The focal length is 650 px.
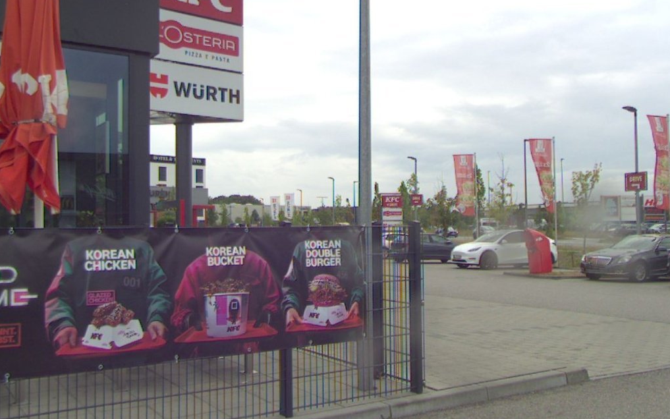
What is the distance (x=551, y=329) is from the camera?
28.9ft

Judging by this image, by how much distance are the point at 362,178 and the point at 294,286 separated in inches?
47.4

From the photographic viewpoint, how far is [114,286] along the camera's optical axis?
12.2 ft

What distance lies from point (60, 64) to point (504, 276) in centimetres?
1563

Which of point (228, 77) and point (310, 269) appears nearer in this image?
point (310, 269)

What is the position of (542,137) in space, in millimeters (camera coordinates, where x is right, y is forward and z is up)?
(11452, 36994, 3877)

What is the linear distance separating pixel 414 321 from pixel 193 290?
5.74 meters

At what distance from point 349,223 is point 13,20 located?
380 centimetres

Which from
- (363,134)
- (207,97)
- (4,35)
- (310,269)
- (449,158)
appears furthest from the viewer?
(207,97)

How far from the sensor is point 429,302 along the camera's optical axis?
12.0m

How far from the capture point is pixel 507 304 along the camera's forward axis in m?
11.9

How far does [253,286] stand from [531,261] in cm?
1980

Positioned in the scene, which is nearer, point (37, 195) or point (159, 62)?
point (37, 195)

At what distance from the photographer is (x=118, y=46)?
10.6 metres

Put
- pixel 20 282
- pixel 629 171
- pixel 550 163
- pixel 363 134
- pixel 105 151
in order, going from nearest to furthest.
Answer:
pixel 20 282 → pixel 363 134 → pixel 629 171 → pixel 550 163 → pixel 105 151

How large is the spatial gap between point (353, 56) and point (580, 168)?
30581mm

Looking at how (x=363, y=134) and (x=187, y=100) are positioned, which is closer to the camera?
(x=363, y=134)

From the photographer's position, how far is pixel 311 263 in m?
4.54

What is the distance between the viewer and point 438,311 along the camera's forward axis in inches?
408

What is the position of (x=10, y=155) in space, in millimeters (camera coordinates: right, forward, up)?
(-3014, 5818, 485)

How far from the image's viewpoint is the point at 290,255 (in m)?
4.47

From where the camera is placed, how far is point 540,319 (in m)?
9.79

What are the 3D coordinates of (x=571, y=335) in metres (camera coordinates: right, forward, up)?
(2.90, 8.26, -1.49)
